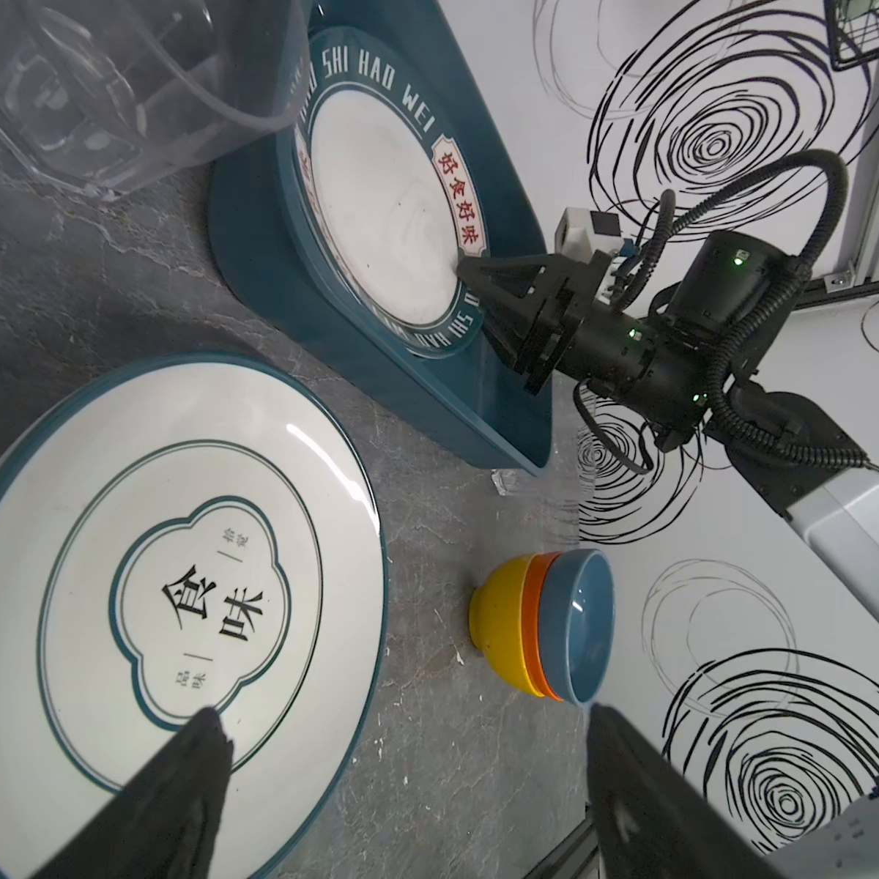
Q1. Select right or left: where is the dark teal plastic bin at [421, 386] relative to the gripper jaws in the photo?
a) left
b) right
A1. b)

Q2. Horizontal direction for moving the dark teal plastic bin at [421, 386] to the plate at [162, 569]? (left/right)
a) right
b) left
A2. b)

Q3. Within the camera frame, is the plate at [162, 569] situated up or down from the dark teal plastic bin at [421, 386]?
a) up
b) down
A3. b)

Q4. Moving the plate at [162, 569] so it sits at the dark teal plastic bin at [421, 386]: farther from the camera, or closer to the camera?
a) farther
b) closer
A4. a)

